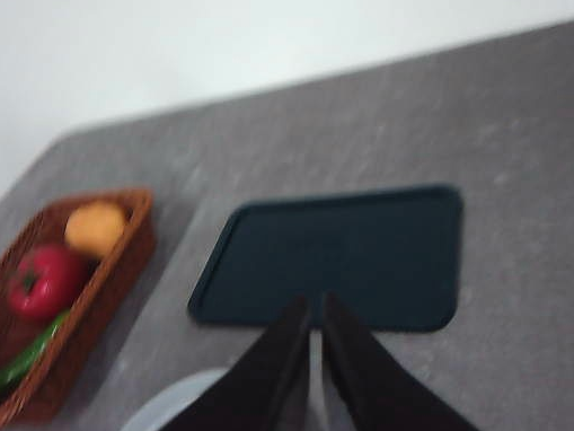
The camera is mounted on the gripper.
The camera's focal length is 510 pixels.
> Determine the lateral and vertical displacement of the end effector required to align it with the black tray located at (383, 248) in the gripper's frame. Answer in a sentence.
To line the gripper up with the black tray located at (383, 248) in its own frame, it should move 66mm to the right and 155mm down.
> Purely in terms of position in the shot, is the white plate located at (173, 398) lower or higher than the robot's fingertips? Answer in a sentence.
In the shot, the white plate located at (173, 398) appears lower than the robot's fingertips.
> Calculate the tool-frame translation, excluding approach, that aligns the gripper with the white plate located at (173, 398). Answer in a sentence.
Move the gripper 120mm to the left and 252mm down.
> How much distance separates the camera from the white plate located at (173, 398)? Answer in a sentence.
I'd estimate 434mm.
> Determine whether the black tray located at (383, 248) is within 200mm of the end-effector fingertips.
no
